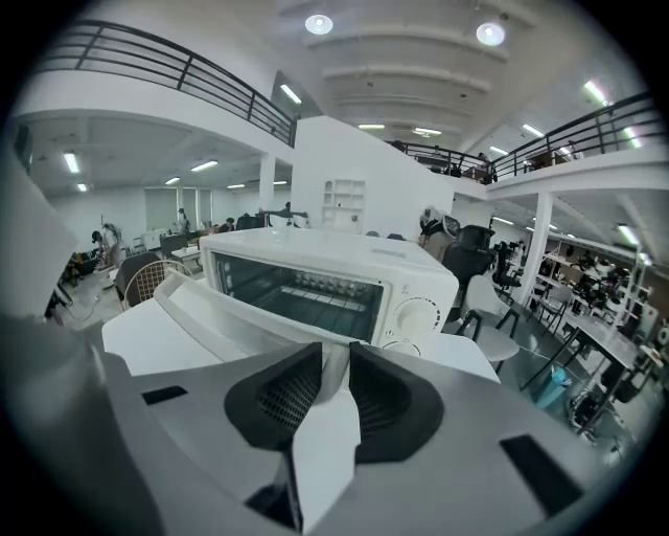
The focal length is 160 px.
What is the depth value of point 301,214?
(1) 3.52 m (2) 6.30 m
(1)
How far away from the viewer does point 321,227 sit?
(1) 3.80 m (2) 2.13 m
(1)
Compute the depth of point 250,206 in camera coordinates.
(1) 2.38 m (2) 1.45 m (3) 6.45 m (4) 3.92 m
(3)
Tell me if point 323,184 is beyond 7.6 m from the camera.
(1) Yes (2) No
(2)
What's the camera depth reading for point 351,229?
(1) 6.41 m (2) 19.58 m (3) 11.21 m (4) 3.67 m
(4)
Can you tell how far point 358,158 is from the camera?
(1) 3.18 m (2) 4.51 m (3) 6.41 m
(1)
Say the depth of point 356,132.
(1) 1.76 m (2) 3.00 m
(2)
